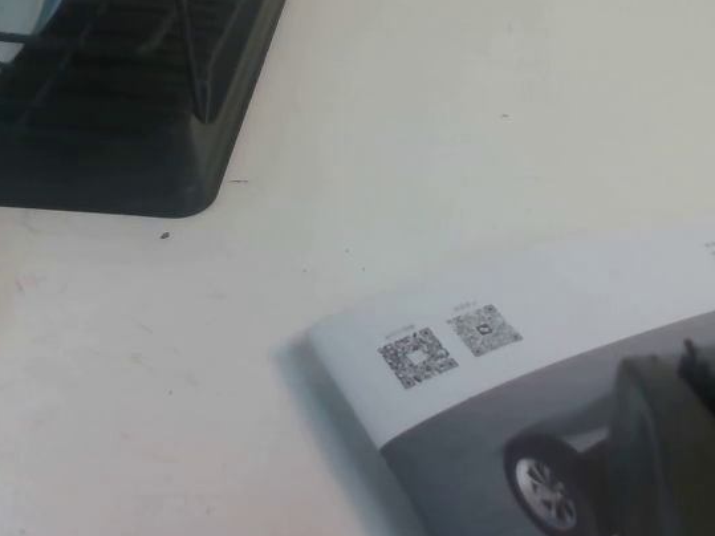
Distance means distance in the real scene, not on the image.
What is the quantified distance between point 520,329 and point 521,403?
0.034 m

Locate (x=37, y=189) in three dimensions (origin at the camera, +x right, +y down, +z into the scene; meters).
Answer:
(-0.135, -0.033, 0.342)

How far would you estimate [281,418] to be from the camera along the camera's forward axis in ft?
0.873

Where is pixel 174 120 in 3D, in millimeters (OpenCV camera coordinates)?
(-75, -60, 327)

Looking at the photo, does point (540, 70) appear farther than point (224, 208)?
Yes

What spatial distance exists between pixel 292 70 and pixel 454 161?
119 mm

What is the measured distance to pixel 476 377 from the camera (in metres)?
0.261

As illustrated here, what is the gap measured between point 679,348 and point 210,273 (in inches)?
6.93

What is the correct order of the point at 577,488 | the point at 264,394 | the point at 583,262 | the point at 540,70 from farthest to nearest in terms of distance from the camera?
the point at 540,70
the point at 583,262
the point at 264,394
the point at 577,488

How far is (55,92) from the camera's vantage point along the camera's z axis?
0.340 m

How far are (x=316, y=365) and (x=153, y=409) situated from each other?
5.7 cm

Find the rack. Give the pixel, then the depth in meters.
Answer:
(151, 158), 0.328 meters

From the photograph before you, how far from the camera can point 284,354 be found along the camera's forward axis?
0.287 m

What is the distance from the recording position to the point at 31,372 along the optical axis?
28.1 cm

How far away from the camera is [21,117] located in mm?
331

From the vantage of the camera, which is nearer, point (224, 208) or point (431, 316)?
point (431, 316)

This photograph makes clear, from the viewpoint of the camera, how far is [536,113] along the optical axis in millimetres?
411

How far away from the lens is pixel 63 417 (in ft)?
0.873

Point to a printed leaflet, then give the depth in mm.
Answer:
(535, 317), 284 mm
